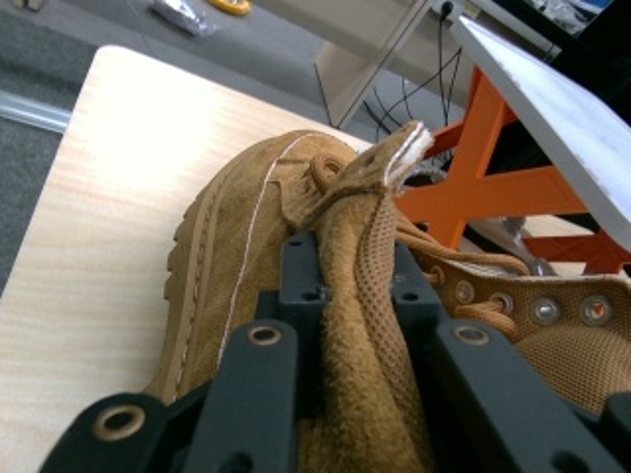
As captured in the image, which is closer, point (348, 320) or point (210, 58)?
point (348, 320)

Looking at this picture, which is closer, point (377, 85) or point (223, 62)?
point (223, 62)

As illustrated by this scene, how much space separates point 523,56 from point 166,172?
0.356 metres

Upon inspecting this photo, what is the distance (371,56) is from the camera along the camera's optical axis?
5.347 feet

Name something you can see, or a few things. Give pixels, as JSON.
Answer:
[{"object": "boot", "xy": [233, 245]}]

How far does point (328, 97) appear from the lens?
195.5 centimetres

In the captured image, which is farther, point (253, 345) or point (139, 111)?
point (139, 111)

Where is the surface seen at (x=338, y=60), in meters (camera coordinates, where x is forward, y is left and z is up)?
(1.937, -0.101, 0.799)

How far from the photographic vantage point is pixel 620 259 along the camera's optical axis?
1.438 ft

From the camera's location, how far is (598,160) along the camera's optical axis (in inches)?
11.77

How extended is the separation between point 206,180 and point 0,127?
1.000 meters

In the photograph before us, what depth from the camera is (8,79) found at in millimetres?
1132

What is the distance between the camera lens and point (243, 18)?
2099mm

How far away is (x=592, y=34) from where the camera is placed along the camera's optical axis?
1.194m

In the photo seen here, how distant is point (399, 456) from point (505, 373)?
0.020 m

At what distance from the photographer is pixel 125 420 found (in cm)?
5.6

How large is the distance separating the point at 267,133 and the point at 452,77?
1466 millimetres

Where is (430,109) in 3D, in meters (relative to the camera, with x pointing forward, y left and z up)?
(2.040, -0.545, 0.603)
